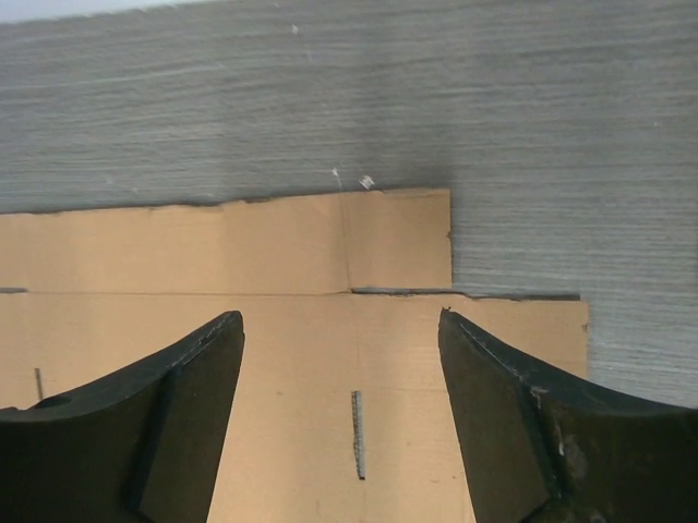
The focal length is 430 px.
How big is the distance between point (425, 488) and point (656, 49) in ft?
0.862

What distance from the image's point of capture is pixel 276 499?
0.287 m

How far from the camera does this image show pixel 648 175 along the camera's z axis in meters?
0.206

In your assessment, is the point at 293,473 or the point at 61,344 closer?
the point at 293,473

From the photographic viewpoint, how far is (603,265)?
217 mm

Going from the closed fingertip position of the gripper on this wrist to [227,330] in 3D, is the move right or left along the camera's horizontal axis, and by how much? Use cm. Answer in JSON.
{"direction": "left", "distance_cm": 3.3}

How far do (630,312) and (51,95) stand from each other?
383 mm

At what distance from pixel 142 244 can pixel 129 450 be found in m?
0.241

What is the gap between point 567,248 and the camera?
0.220 m

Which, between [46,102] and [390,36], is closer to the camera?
[390,36]

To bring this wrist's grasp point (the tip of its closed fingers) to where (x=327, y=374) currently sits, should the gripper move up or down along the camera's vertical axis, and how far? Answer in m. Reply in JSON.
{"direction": "down", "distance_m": 0.049}

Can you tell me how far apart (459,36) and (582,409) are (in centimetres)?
21.2

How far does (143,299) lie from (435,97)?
0.228 metres

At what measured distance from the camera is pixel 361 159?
24.2 cm

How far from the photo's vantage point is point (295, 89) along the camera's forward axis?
24.6 cm

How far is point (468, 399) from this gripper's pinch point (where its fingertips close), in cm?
5.3

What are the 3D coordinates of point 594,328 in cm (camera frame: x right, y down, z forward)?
(13.2, 3.2, 22.2)

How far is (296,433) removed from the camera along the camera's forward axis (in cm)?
27.6

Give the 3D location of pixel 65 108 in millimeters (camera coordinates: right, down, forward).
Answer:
(-190, -108, 290)

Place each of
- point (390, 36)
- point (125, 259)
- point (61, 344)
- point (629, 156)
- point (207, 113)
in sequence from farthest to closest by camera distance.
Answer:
point (61, 344) → point (125, 259) → point (207, 113) → point (390, 36) → point (629, 156)

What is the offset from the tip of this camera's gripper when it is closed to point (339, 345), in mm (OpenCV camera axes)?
(0, 30, 111)

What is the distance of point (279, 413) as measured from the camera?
0.278 meters

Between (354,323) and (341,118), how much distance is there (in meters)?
0.119

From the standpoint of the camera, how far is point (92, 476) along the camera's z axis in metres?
0.063

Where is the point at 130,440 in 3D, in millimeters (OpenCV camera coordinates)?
(-37, 30, 73)

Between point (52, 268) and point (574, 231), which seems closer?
point (574, 231)

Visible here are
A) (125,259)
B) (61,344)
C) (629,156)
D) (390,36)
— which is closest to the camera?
(629,156)
